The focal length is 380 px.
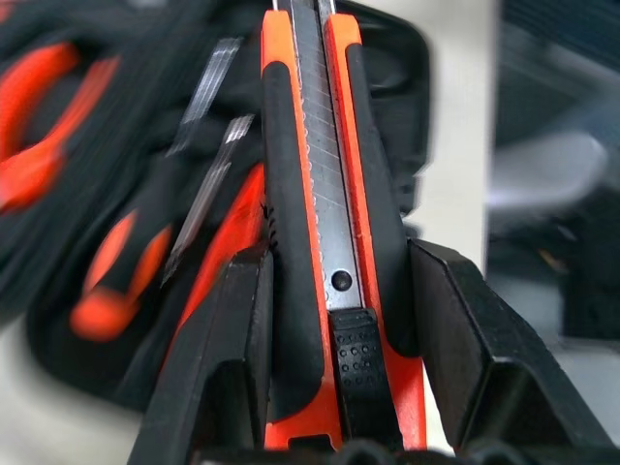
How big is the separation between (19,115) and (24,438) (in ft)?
0.461

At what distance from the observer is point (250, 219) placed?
6.60 inches

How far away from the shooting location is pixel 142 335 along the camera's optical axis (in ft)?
0.483

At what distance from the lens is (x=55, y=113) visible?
182mm

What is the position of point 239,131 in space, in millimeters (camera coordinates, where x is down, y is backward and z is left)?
(-51, -192, 36)

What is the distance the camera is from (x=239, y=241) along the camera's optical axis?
0.163 metres

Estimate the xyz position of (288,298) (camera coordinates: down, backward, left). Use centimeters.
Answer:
(1.5, -8.8, 0.5)

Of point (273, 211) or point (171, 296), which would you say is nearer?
point (273, 211)

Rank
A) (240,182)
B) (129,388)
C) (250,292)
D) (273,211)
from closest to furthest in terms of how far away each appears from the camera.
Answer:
1. (250,292)
2. (273,211)
3. (129,388)
4. (240,182)

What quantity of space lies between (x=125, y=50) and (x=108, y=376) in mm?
164

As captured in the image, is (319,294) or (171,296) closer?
(319,294)

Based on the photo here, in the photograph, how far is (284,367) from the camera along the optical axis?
0.084 meters

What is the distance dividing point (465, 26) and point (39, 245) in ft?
1.000

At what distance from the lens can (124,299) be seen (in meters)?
0.148

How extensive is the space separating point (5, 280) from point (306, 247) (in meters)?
0.128

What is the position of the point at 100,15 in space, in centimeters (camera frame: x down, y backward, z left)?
(-12.1, -20.9, 11.6)

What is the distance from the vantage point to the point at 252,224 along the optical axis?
0.544 feet

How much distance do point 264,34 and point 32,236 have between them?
0.118 metres

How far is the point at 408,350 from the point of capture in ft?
0.288

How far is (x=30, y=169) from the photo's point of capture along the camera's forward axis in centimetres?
16.1

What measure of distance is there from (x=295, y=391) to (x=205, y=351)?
0.030 m

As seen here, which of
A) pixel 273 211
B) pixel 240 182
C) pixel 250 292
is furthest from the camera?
pixel 240 182

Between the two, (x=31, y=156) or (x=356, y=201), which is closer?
(x=356, y=201)
